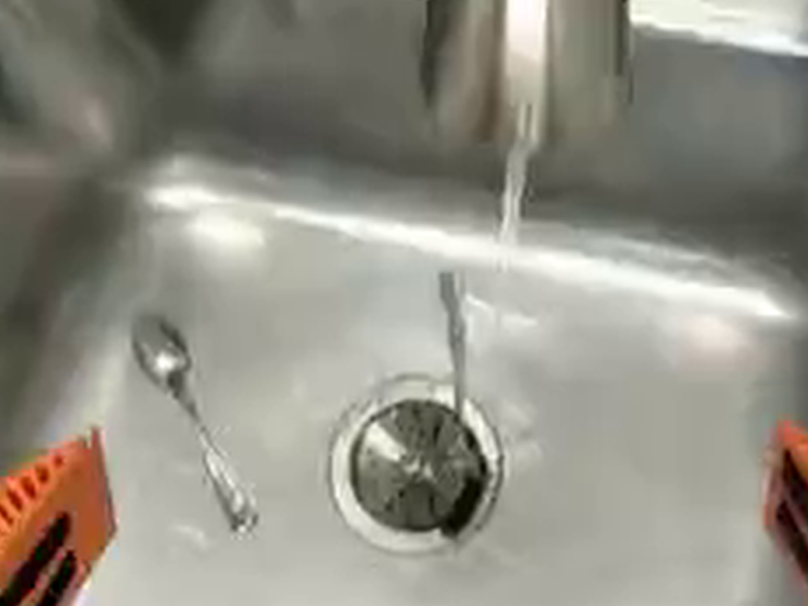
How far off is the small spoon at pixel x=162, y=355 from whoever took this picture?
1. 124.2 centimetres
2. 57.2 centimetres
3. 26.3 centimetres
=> 2
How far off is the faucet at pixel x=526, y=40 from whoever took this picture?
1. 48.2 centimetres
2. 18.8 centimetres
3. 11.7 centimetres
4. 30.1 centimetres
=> 2
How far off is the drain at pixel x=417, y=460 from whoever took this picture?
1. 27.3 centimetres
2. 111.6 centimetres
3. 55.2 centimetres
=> 3
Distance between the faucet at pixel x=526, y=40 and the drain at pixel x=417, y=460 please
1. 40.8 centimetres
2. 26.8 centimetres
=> 1
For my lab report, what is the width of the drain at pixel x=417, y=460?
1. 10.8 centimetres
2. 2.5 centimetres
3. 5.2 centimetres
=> 1
